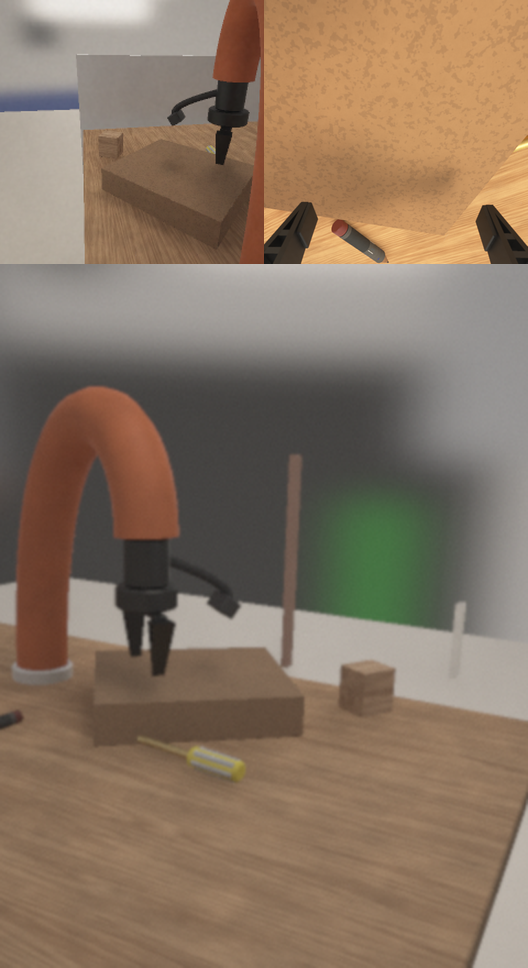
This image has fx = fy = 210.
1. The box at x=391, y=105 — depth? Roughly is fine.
10 cm
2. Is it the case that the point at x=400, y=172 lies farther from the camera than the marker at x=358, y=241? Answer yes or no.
No
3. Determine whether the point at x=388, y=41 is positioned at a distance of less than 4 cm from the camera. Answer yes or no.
No
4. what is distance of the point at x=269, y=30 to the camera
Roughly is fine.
8 cm
